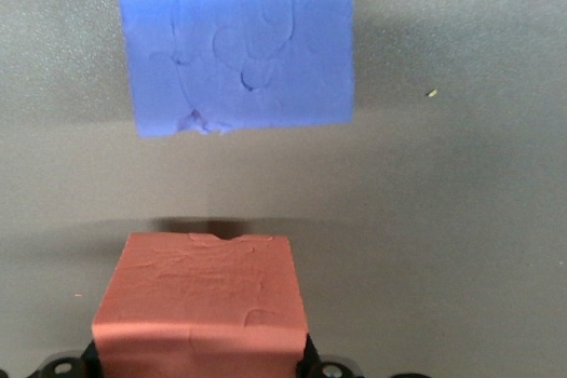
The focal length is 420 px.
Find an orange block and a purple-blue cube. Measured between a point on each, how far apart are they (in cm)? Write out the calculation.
Orange block: at (198, 313), depth ~ 12.1 cm
Purple-blue cube: at (241, 31), depth ~ 11.0 cm
Offset across the image ~ 7.8 cm
Depth offset = 12.1 - 11.0 = 1.1 cm
Distance = sqrt(offset across the image**2 + depth offset**2) = sqrt(7.8**2 + 1.1**2) = 7.9 cm
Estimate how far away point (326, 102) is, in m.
0.12
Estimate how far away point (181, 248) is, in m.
0.16
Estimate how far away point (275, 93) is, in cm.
11.5
